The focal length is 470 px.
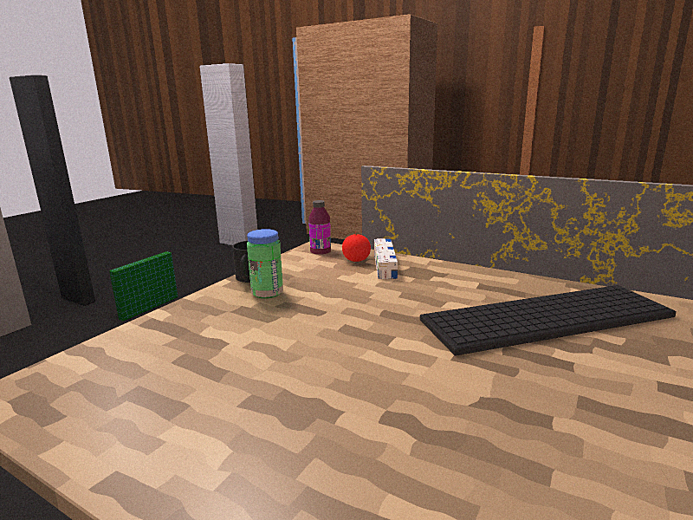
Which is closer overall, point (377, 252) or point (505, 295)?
point (505, 295)

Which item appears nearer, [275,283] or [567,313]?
[567,313]

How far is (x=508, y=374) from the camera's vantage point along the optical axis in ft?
2.225

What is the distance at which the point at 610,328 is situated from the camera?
801 mm

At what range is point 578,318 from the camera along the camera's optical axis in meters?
0.805

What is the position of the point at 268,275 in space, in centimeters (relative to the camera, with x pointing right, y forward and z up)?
(-15.4, 93.6, -3.0)

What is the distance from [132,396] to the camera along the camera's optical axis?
2.126 ft

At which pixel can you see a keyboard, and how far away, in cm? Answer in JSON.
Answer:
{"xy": [541, 318], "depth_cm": 80.8}

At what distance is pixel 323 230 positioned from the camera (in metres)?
1.203

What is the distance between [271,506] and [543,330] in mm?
518

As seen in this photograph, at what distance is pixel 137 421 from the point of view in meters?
0.597

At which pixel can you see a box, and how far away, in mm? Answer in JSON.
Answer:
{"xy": [385, 259], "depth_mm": 1047}

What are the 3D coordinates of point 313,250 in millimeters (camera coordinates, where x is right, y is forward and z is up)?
(-87, 1225, 24)

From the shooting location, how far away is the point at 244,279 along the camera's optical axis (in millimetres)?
1043

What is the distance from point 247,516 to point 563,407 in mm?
408

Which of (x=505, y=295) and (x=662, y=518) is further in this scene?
(x=505, y=295)

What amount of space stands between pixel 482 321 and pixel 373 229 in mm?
830

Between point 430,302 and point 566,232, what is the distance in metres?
0.580

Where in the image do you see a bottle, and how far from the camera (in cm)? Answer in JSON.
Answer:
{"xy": [320, 229], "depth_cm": 119.9}

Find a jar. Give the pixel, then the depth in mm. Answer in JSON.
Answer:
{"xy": [265, 263], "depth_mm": 927}

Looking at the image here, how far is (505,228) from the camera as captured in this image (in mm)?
1360
